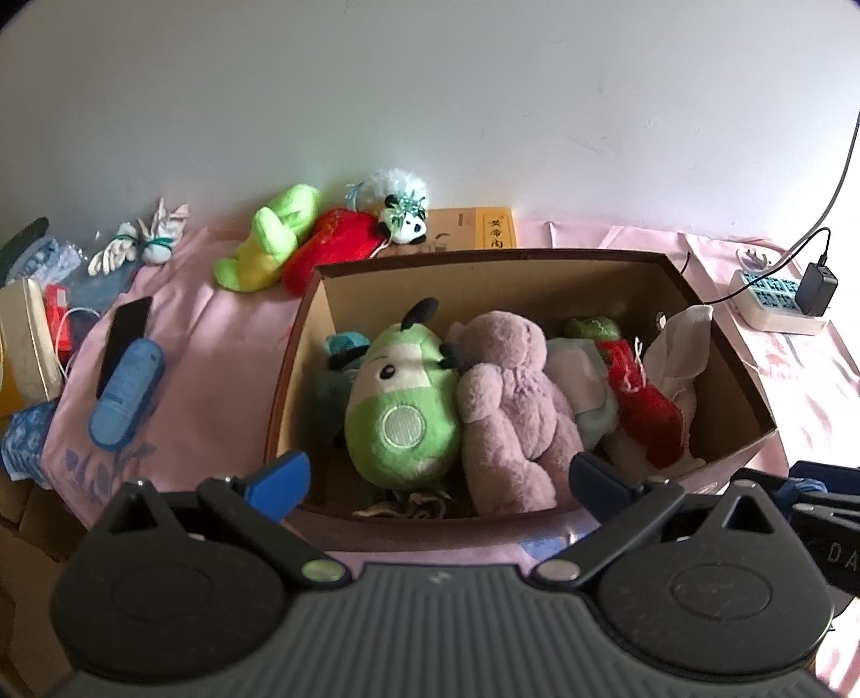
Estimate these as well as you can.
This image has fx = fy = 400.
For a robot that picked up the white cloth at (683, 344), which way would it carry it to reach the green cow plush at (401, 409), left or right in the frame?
left

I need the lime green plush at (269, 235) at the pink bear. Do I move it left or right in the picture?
right

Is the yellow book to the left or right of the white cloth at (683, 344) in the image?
left

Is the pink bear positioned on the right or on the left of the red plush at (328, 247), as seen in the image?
right

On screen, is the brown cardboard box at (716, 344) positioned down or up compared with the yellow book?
down

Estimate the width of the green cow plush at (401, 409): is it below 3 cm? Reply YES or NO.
NO

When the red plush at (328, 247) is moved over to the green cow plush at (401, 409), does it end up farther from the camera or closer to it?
closer

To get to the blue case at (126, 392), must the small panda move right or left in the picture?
left

